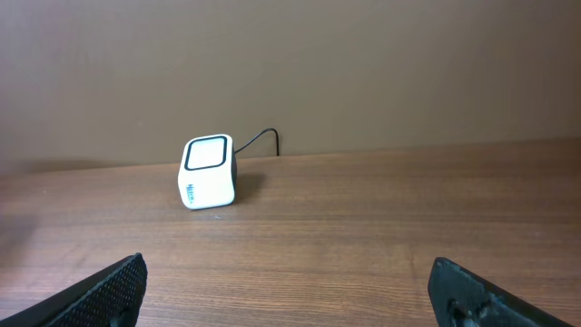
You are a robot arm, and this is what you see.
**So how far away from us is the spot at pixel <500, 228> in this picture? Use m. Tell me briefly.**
Depth: 0.356 m.

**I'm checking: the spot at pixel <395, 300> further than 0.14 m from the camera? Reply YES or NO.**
YES

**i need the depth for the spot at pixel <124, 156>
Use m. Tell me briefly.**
About 0.717 m.

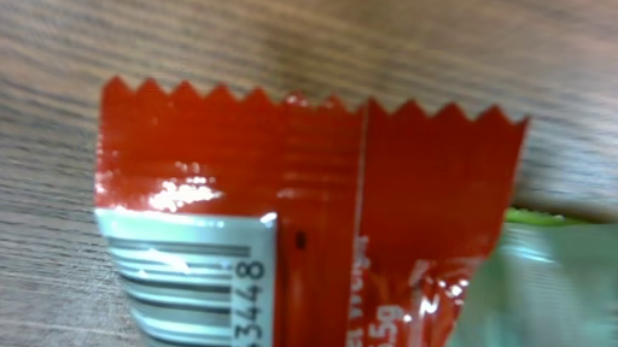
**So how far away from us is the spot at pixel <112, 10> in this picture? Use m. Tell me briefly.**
Depth: 0.083 m.

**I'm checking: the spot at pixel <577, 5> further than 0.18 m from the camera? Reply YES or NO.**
NO

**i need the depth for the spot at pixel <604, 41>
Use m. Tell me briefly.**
About 0.098 m.

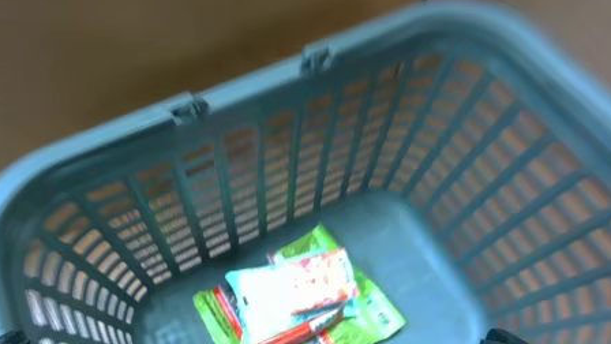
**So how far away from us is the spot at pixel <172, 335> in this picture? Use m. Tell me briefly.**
Depth: 0.453 m.

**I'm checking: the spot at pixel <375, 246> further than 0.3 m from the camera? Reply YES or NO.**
YES

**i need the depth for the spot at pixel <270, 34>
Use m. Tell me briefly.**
About 0.398 m.

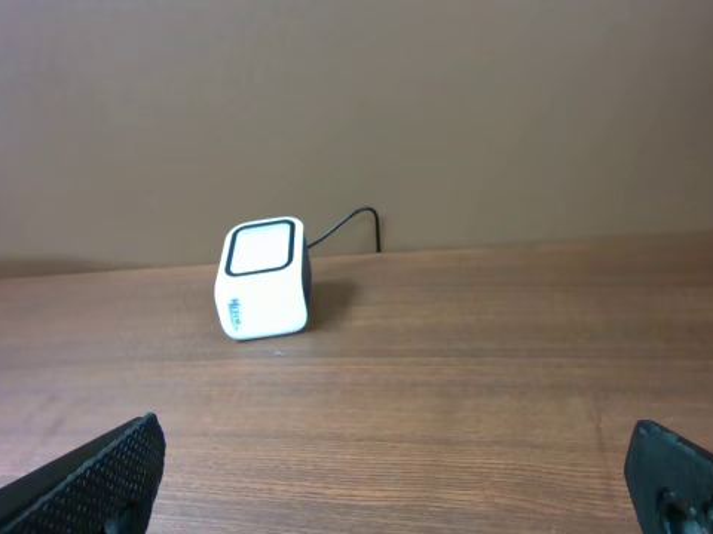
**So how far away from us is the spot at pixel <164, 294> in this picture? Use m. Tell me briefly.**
Depth: 0.649 m.

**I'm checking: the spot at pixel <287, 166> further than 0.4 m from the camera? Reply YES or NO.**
YES

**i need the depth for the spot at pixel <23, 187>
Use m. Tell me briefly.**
About 0.729 m.

